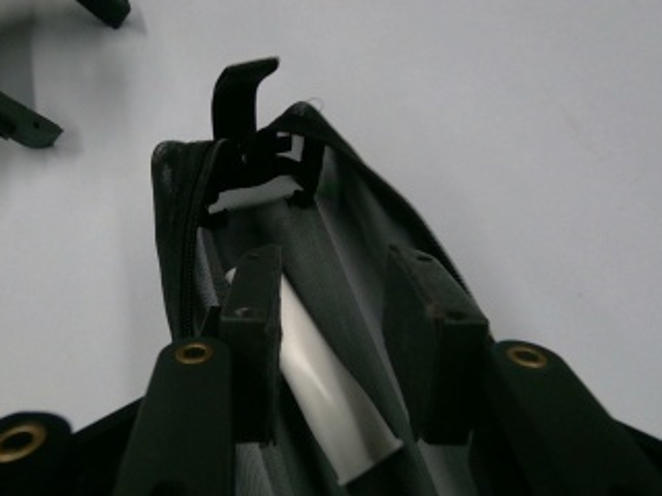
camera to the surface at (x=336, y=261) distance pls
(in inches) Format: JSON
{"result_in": 8.1}
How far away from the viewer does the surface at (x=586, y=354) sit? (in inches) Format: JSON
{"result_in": 7.6}
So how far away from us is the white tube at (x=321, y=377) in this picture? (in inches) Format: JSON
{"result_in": 6.6}
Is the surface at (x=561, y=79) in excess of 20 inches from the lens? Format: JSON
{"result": false}
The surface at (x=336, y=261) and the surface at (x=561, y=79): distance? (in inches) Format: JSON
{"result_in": 6.6}
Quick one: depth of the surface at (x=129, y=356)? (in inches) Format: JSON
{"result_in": 7.1}
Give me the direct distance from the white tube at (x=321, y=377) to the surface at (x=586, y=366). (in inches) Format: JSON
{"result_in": 4.3}
